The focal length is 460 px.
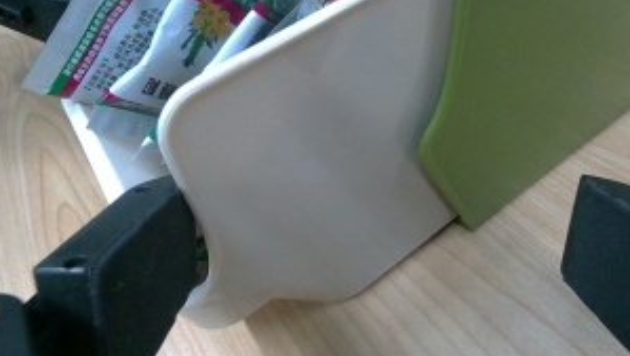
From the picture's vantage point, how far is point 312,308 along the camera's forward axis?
0.17m

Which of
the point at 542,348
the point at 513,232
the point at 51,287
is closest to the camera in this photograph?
the point at 51,287

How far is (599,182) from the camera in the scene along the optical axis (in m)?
0.09

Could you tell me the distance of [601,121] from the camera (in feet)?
0.63

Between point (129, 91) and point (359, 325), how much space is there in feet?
0.38

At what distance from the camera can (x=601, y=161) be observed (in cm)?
19.2

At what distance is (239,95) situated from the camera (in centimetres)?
8.1

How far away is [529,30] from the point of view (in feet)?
0.38

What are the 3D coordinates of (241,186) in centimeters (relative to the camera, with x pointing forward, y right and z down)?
(9.3, -1.5, 0.2)

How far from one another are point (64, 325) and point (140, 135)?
0.386ft

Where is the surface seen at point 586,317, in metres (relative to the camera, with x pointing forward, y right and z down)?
(0.151, 0.092, 0.047)

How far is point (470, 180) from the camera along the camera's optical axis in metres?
0.15

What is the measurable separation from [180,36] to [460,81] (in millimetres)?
98

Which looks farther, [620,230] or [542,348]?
[542,348]

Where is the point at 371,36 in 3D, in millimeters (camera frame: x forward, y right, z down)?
(88, 11, -27)

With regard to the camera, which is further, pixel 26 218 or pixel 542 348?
pixel 26 218

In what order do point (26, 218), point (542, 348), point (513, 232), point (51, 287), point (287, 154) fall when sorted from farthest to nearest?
1. point (26, 218)
2. point (513, 232)
3. point (542, 348)
4. point (287, 154)
5. point (51, 287)

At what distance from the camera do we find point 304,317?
16.8 centimetres

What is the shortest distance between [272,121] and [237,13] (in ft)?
0.29

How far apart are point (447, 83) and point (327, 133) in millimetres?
31

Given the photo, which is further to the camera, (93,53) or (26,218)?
(26,218)

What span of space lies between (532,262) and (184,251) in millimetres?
133

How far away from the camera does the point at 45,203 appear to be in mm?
228
